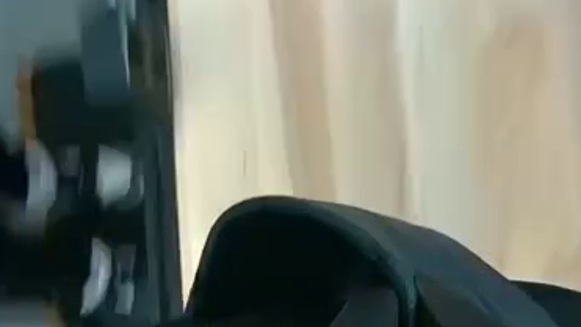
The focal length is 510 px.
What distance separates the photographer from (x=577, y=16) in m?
0.280

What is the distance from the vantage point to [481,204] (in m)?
0.276

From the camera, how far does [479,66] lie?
0.943ft

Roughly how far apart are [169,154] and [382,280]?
9.43 inches

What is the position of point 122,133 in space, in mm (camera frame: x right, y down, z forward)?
(-98, -17, 324)

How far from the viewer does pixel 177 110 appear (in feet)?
1.045

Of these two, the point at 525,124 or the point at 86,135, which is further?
the point at 86,135

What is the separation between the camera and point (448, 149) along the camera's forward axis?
28.4 centimetres

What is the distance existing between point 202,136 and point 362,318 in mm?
247

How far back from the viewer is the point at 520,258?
26.7cm

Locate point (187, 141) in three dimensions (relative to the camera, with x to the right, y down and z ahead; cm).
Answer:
(-5.9, -1.2, 31.4)

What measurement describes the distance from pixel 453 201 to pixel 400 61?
8.7 centimetres

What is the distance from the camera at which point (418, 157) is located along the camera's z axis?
11.30 inches

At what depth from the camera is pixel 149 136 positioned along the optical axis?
12.59 inches

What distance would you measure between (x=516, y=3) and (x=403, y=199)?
0.433 feet

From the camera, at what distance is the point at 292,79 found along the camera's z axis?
30.9 centimetres

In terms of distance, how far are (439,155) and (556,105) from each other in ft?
0.239

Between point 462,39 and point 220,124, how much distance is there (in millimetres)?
150

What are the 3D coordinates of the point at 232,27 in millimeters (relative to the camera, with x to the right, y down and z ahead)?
(-33, -81, 322)
